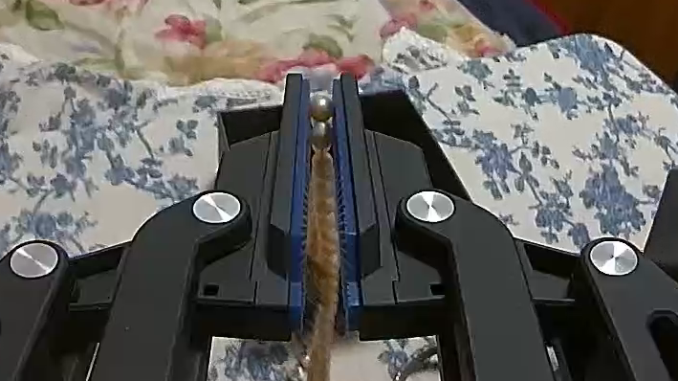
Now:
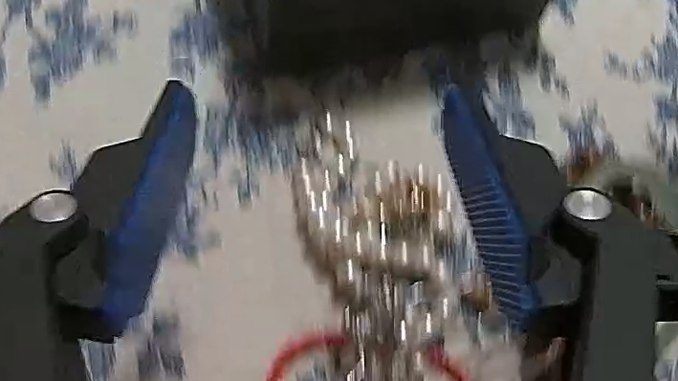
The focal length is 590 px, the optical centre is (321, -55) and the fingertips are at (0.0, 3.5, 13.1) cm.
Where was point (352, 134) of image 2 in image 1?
[324, 365]
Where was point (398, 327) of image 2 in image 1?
out of view
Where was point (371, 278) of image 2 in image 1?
out of view
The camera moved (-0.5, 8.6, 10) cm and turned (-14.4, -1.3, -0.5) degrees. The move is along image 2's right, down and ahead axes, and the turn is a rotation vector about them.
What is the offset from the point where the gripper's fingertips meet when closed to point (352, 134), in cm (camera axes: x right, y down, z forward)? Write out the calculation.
In image 1: (324, 365)
Lens distortion: too large to triangulate
Depth ≈ 20.5 cm
Right of the camera ≈ 1.1 cm
Down from the camera ≈ 6.8 cm
Offset = (right, down, depth) - fingertips = (1.1, 6.8, 20.5) - (0.0, 3.5, 13.1) = (1.1, 3.3, 7.4) cm
Would closing now pinch that exact spot? no
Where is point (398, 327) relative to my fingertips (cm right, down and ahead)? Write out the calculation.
In image 1: out of view, so can't triangulate
Depth ≈ 14.0 cm
Right of the camera ≈ 2.2 cm
Down from the camera ≈ 10.7 cm
Offset = (right, down, depth) - fingertips = (2.2, 10.7, 14.0) - (0.0, 3.5, 13.1) = (2.2, 7.2, 0.9) cm
Would closing now pinch that exact spot? no
